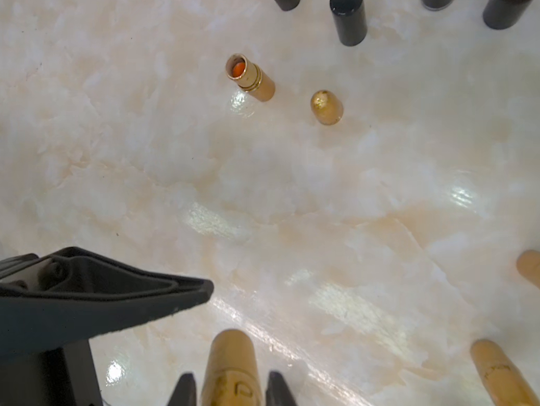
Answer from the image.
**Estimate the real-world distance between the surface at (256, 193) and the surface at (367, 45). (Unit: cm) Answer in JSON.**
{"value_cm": 13.0}

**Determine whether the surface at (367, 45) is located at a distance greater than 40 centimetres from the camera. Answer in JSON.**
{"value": false}

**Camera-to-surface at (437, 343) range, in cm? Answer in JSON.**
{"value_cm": 24.9}

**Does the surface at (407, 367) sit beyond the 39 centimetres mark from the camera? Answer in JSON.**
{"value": false}

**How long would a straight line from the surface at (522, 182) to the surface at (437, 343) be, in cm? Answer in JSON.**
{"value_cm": 10.9}

